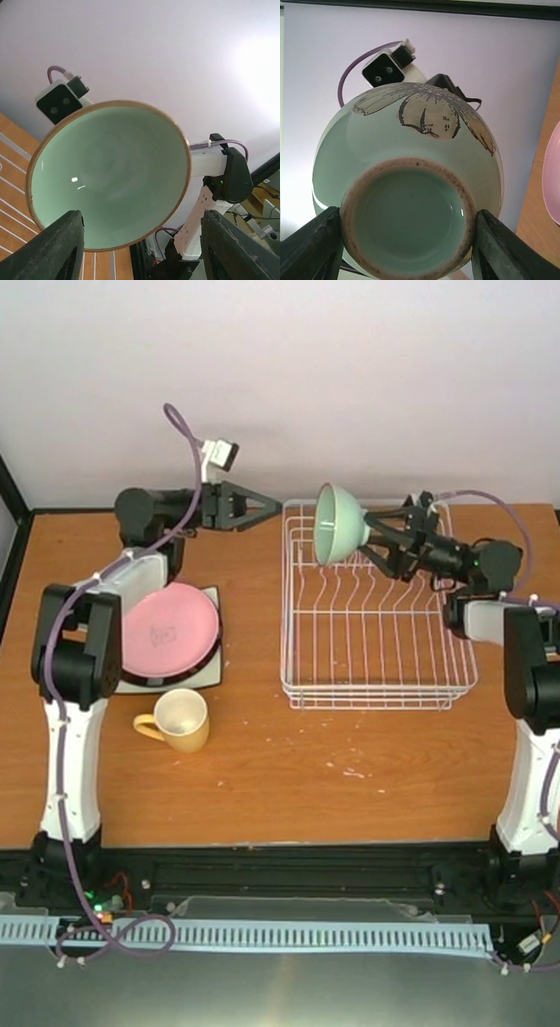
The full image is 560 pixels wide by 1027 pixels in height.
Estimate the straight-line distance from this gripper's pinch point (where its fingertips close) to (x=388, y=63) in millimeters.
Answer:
209

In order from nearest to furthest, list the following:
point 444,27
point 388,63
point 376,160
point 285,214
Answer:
1. point 376,160
2. point 388,63
3. point 444,27
4. point 285,214

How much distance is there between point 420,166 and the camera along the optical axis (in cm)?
7.7

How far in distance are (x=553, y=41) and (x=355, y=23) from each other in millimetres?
631

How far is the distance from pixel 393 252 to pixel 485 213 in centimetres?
3.8

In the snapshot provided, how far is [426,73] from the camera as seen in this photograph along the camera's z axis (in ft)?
2.53

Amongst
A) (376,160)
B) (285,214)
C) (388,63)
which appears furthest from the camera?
(285,214)

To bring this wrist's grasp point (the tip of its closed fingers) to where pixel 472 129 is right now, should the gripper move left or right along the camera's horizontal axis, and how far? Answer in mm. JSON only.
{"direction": "right", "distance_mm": 26}

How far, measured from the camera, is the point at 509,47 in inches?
28.31

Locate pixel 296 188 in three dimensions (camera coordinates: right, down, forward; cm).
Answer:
(-53.0, 20.7, 94.5)

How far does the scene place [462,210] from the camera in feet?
0.27

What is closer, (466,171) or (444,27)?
(466,171)

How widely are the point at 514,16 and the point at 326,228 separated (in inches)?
31.24

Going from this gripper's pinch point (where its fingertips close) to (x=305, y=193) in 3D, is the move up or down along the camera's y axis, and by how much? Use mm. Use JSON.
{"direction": "down", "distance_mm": 199}

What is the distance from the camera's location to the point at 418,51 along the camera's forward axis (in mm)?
762

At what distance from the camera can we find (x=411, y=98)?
95 millimetres

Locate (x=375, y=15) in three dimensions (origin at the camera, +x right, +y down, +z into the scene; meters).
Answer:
(-0.148, -0.422, 0.754)

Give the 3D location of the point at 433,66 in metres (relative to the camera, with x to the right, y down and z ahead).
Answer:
(0.043, -0.246, 0.764)

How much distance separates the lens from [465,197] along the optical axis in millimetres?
80

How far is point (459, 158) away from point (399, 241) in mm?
39

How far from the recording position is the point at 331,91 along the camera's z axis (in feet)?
2.73

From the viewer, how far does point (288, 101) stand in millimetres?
870

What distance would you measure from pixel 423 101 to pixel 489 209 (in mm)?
52

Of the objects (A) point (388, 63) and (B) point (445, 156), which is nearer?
(B) point (445, 156)

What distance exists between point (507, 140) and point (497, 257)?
0.76 metres

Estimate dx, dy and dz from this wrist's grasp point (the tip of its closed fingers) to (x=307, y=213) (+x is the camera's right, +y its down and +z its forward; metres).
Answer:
(-0.487, 0.287, 0.866)

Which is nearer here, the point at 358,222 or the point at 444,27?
the point at 358,222
